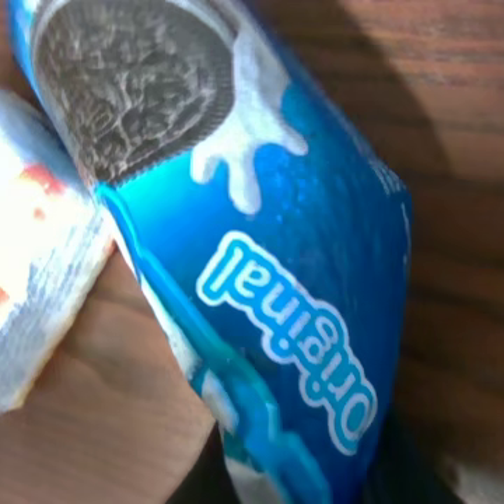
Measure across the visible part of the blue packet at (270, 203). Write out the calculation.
Real size ~ 4.2 cm
Edges: (134, 273), (371, 152)
Size in the image = sqrt((371 - 134)**2 + (273 - 152)**2) = 266 px
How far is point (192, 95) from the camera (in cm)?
6.4
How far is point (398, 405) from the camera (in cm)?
9.7
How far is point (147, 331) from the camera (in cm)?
11.6
